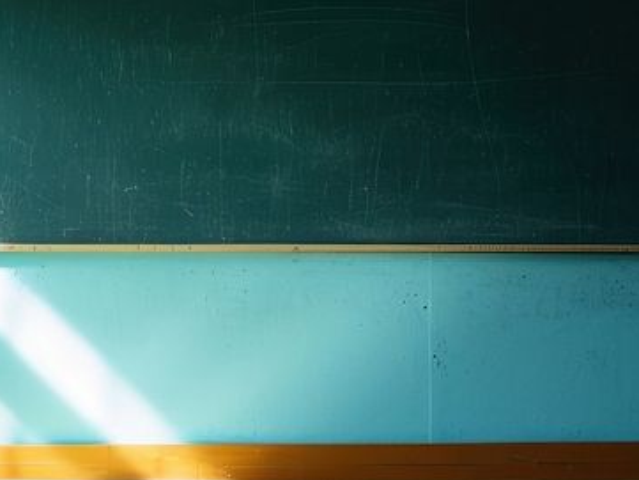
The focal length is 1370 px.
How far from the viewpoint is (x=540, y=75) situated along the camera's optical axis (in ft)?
19.4

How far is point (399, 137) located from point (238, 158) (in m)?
0.68

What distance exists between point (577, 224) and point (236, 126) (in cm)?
150

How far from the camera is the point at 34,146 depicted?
565 centimetres

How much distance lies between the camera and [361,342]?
19.3 ft

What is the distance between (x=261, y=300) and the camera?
5.83 meters

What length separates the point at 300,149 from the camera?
5.78 metres

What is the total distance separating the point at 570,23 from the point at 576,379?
151 centimetres

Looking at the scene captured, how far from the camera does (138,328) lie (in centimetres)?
577

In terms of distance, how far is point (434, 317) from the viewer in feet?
19.4

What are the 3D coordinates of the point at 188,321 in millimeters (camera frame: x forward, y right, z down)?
(5791, -556, 345)

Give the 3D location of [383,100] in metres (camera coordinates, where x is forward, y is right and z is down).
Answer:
(5.81, 0.26, -0.59)

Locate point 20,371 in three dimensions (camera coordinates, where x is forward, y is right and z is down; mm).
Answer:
(5726, -1267, 559)

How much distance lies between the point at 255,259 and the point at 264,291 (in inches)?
5.5

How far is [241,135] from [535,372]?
63.1 inches

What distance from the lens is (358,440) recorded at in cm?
590

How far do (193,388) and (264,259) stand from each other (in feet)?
2.05

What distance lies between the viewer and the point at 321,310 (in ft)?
19.2
